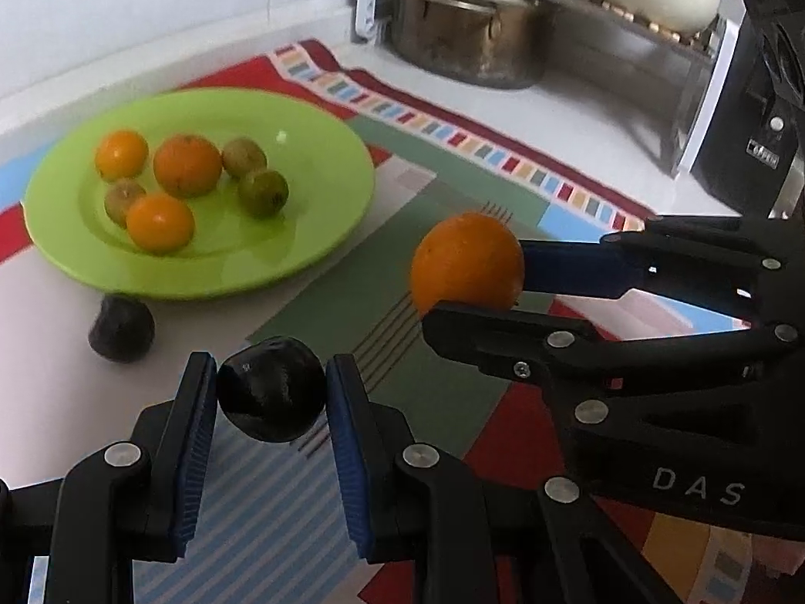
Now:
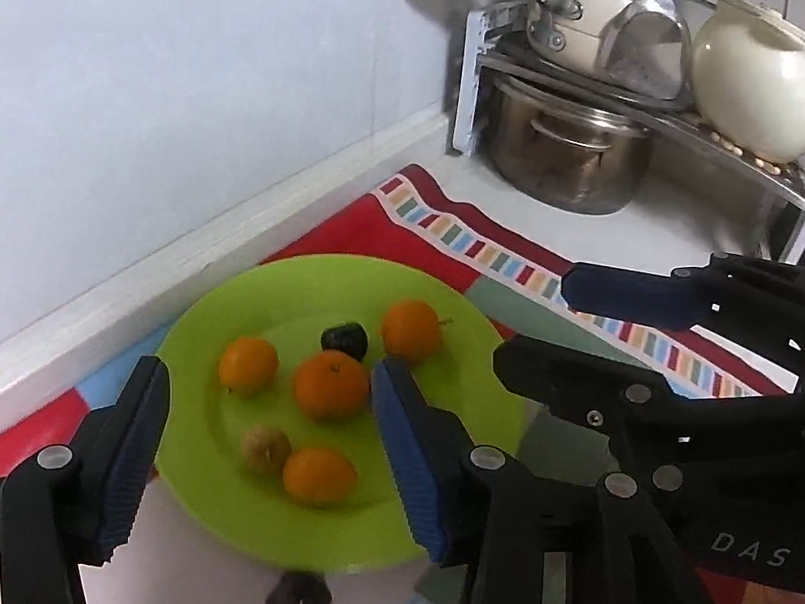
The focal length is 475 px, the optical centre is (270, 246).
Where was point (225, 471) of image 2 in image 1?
[86, 229]
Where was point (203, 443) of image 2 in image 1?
[73, 211]
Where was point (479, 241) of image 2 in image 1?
[364, 93]
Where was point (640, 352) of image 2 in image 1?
[526, 182]
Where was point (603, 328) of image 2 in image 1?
[485, 159]
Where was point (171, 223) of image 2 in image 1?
[74, 51]
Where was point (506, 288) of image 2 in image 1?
[385, 125]
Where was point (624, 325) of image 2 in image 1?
[510, 159]
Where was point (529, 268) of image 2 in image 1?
[411, 113]
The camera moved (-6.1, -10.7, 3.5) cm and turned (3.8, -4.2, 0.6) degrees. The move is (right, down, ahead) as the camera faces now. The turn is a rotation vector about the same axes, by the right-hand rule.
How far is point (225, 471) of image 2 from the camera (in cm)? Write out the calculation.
Same point in image 1: (86, 229)
Lens distortion: too large to triangulate
Depth ≈ 22.4 cm
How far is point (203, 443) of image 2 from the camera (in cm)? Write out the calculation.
Same point in image 1: (73, 211)
Lens distortion: too large to triangulate
Depth ≈ 23.7 cm
